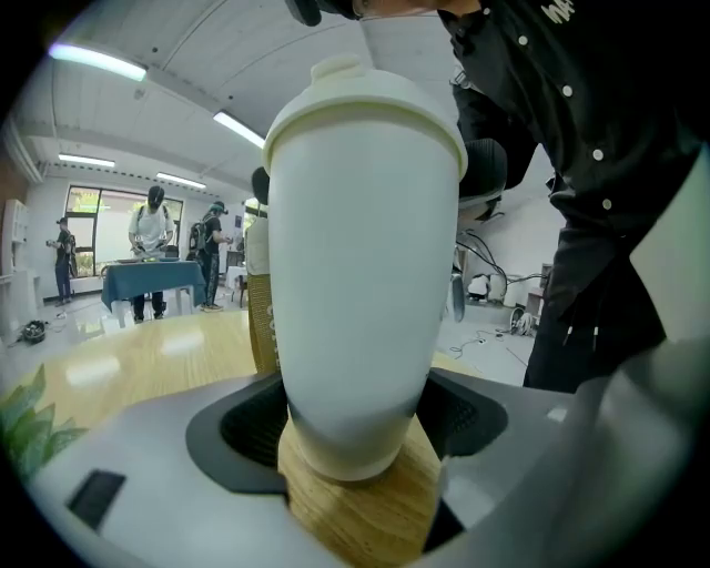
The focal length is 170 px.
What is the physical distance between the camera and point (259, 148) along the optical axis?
230.9cm

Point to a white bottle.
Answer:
(355, 279)
